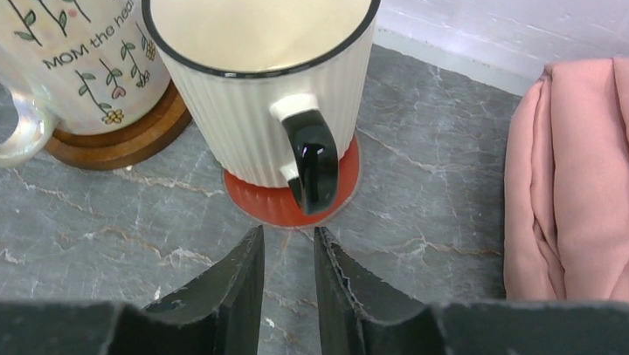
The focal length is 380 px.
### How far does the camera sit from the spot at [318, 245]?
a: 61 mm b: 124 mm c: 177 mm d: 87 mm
b

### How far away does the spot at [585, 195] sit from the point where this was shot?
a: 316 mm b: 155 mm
b

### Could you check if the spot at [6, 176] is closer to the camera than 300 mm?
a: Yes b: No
a

